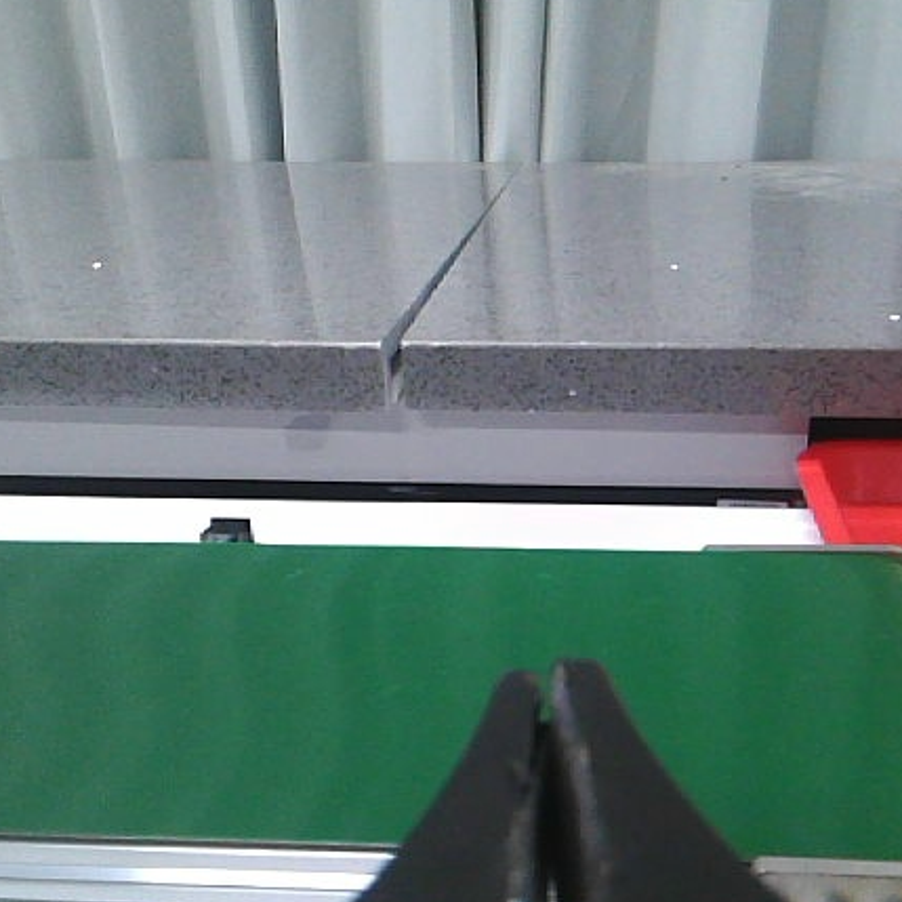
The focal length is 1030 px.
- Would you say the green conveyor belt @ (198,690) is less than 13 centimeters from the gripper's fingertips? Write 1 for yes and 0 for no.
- 0
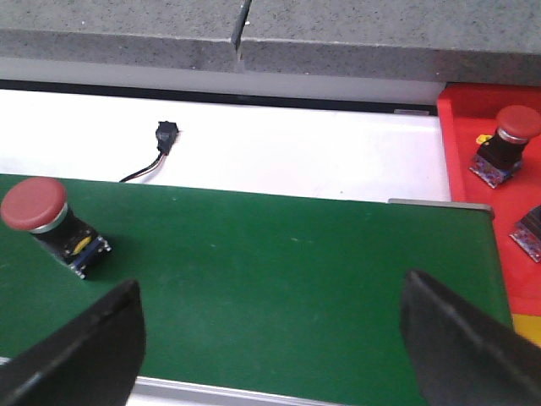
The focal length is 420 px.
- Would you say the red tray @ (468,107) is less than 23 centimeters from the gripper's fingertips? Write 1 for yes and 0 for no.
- 0
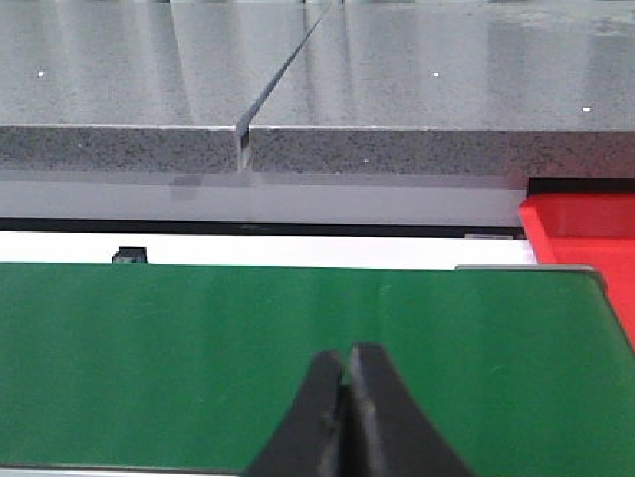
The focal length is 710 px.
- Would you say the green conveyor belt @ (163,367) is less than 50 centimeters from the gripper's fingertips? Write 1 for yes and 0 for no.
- 1
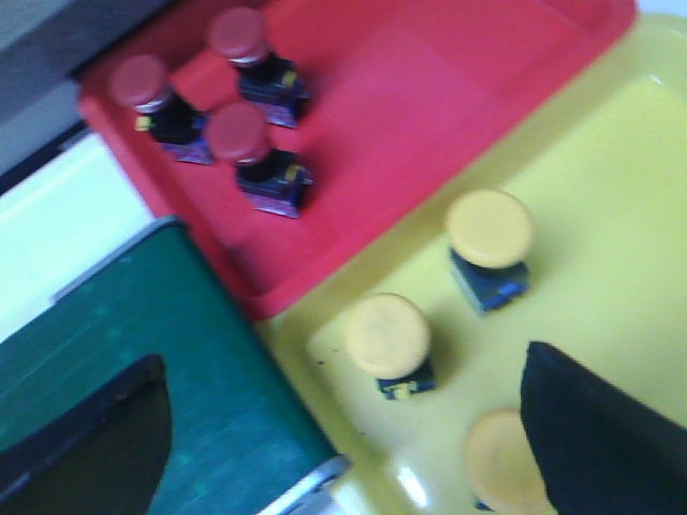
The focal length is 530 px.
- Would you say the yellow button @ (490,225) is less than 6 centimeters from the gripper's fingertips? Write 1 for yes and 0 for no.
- 0
